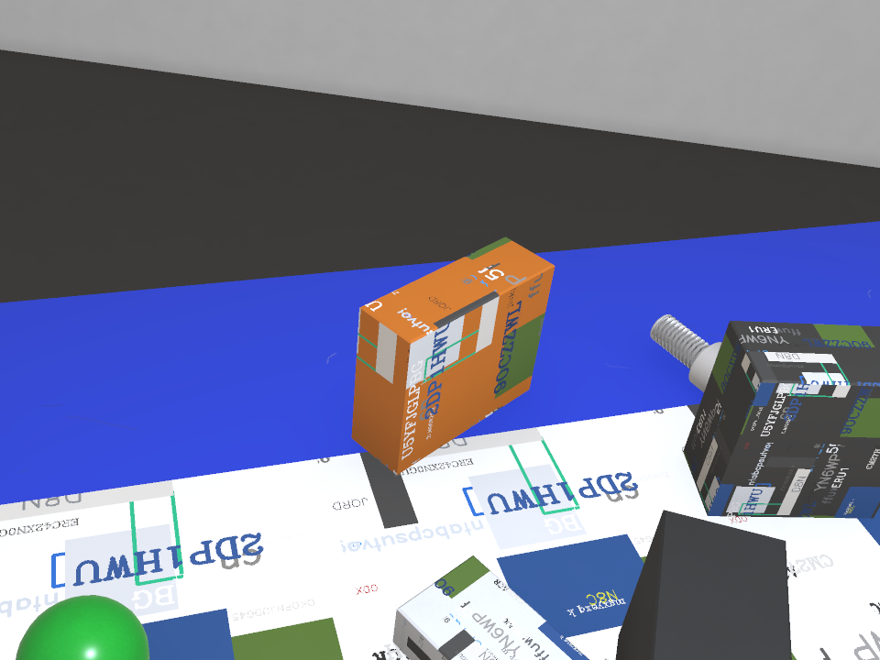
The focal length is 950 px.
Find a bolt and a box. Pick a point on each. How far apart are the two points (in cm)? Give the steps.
Bolt: at (687, 348), depth ~ 47.1 cm
Box: at (447, 351), depth ~ 38.4 cm
Difference across the image ~ 11.9 cm
Depth difference = 47.1 - 38.4 = 8.7 cm
Distance = sqrt(difference across the image**2 + depth difference**2) = sqrt(11.9**2 + 8.7**2) = 14.7 cm
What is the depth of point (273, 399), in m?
0.437
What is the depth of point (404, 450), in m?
0.399
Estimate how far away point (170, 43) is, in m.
2.664
